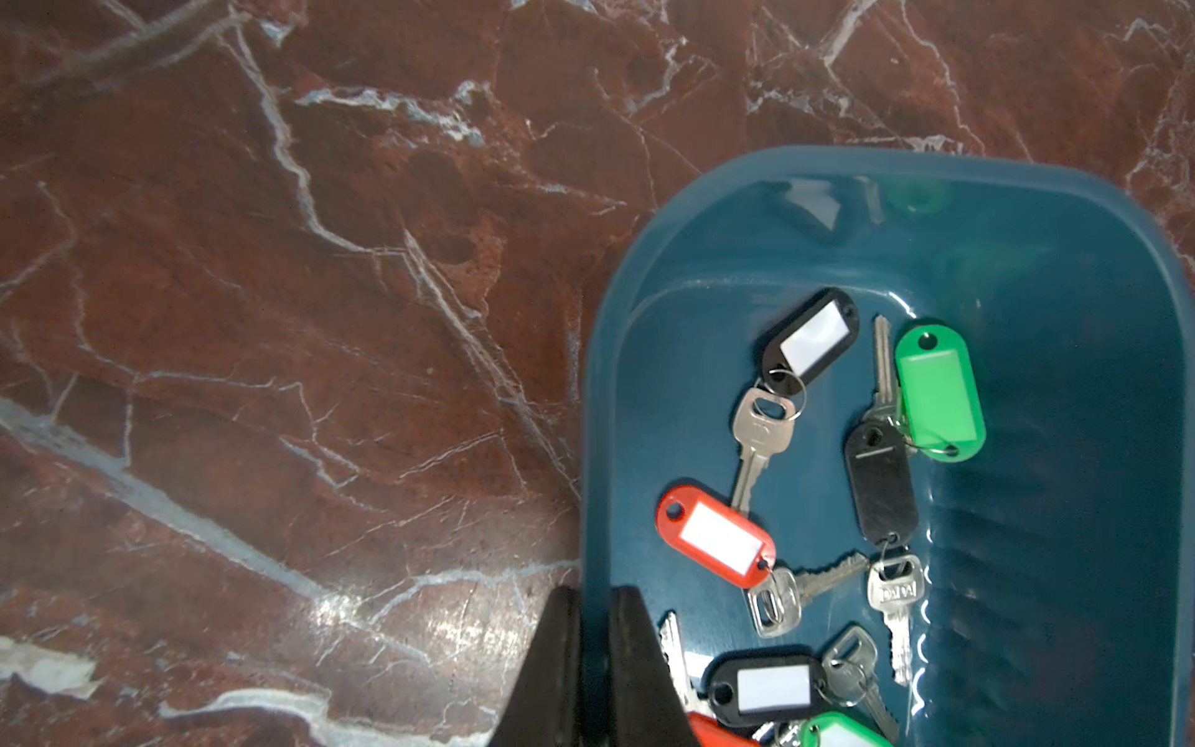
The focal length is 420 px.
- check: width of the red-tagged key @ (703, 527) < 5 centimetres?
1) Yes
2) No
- 1
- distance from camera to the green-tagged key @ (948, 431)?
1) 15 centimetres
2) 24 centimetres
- 1
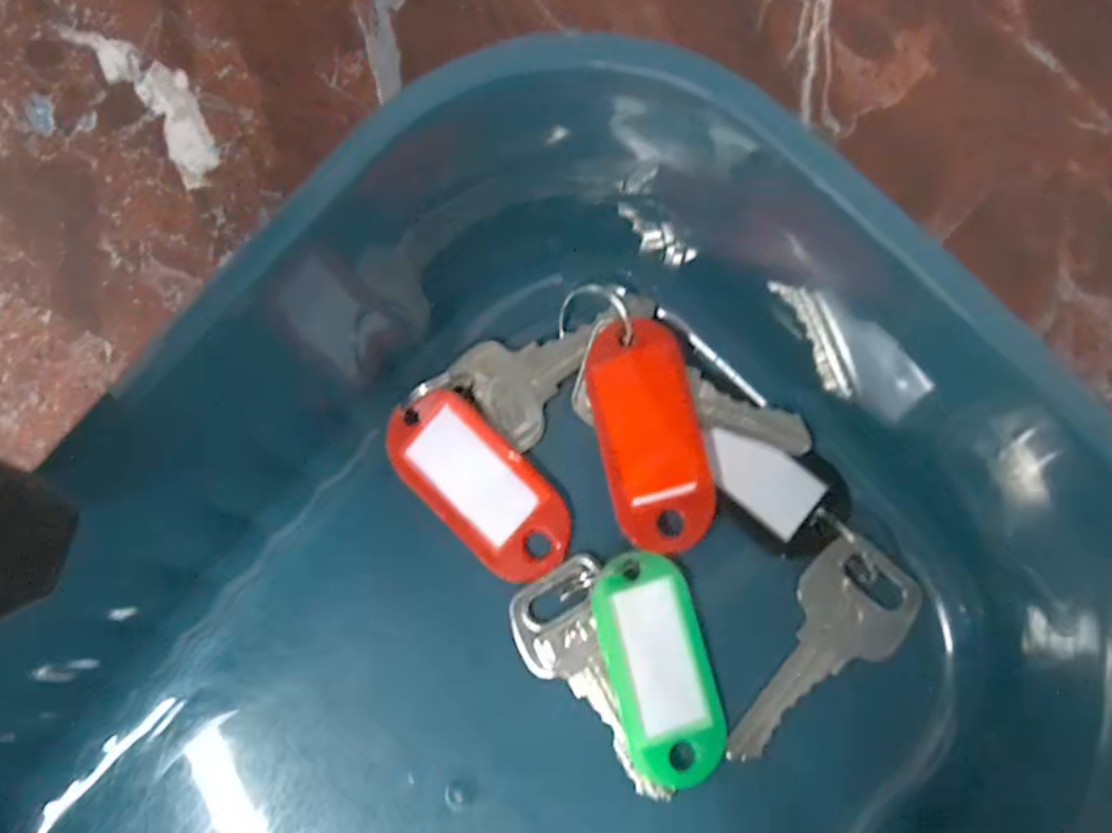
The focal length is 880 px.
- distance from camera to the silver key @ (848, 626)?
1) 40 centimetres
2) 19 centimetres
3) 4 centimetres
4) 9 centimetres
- 2
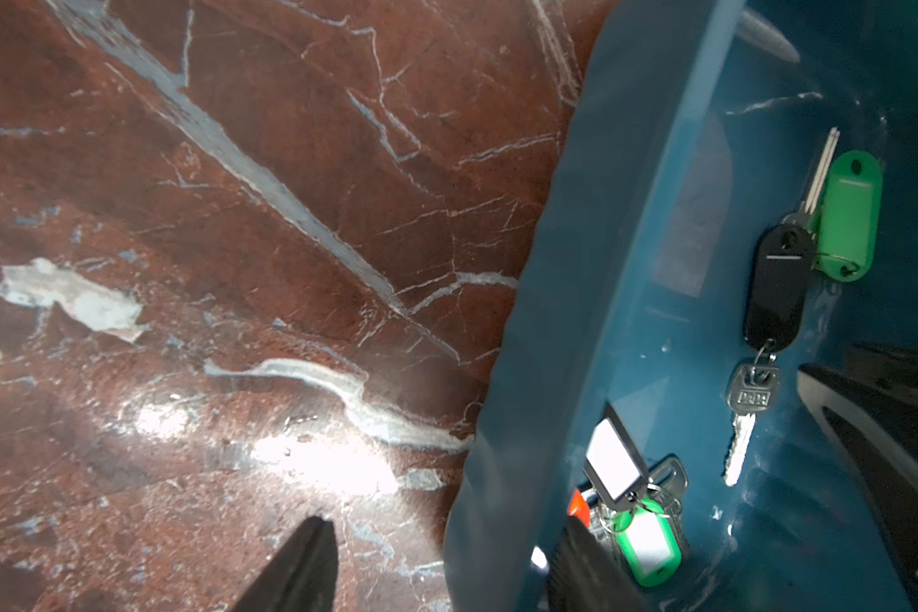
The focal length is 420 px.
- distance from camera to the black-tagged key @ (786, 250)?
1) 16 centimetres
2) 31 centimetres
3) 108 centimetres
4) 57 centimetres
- 1
